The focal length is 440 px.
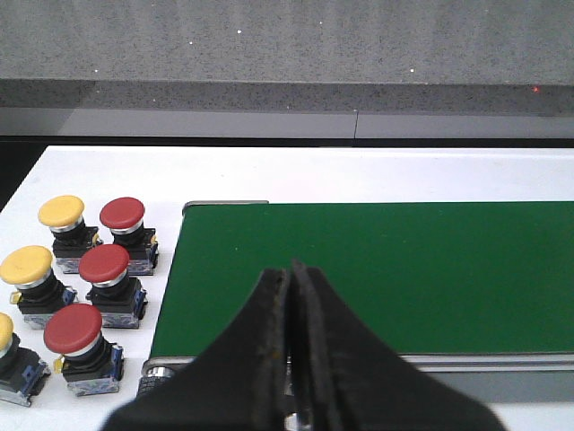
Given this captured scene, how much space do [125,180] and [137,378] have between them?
25.8 cm

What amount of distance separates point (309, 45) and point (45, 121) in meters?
0.366

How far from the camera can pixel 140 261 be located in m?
0.416

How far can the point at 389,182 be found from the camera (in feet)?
1.758

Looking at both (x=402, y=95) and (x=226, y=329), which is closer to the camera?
(x=226, y=329)

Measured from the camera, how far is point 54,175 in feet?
1.791

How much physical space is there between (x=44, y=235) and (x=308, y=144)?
0.334 metres

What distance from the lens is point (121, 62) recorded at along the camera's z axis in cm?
56.5

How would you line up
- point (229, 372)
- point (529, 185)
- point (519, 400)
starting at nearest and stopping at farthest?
1. point (229, 372)
2. point (519, 400)
3. point (529, 185)

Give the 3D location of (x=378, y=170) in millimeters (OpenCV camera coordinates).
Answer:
(114, -32, 554)

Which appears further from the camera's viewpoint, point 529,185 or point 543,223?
point 529,185

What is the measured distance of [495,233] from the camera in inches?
14.91

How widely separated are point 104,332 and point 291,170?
0.279 metres

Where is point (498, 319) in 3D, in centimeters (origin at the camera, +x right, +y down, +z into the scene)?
(14.9, 8.8, 31.5)

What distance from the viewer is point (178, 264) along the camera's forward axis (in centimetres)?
35.5

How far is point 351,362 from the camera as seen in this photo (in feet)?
0.233

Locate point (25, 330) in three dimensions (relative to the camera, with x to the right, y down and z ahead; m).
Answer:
(-0.229, 0.118, 0.387)

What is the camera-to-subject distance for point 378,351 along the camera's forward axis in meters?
0.075

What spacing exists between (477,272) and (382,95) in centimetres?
26.7

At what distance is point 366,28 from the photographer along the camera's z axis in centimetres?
66.0

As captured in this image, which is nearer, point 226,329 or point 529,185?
point 226,329

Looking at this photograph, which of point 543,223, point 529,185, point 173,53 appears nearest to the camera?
point 543,223

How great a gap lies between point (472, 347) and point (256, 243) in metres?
0.178
